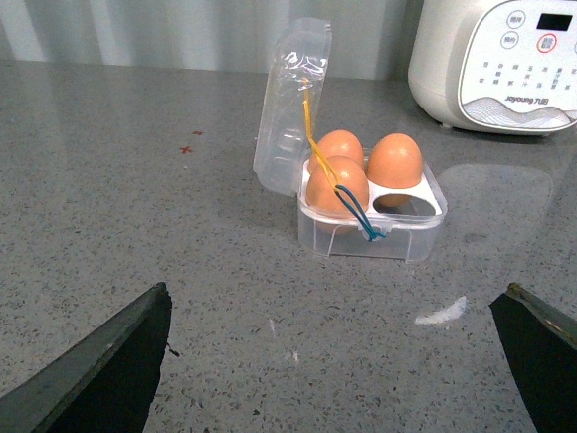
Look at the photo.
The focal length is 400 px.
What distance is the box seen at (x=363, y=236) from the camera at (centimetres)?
The camera sees the box seen at (x=363, y=236) at a depth of 25.5 cm.
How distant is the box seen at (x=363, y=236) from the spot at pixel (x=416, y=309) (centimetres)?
distance from the spot at pixel (x=416, y=309) to the box seen at (x=363, y=236) is roughly 5.5 cm
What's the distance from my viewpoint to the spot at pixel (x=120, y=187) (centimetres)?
The camera is separated from the spot at pixel (x=120, y=187) by 33.9 cm.
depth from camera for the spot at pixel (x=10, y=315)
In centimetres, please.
The spot at pixel (x=10, y=315) lies at roughly 21.9 cm from the camera.
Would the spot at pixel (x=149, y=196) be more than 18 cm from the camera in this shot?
yes
